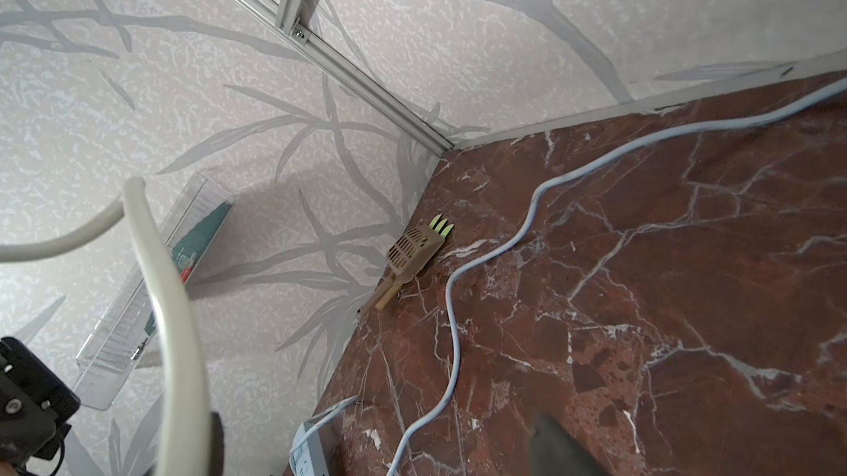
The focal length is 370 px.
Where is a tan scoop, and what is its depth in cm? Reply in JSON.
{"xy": [418, 244], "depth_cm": 61.2}
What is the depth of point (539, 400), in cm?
34.0
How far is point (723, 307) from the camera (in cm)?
25.9
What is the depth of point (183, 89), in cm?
64.9
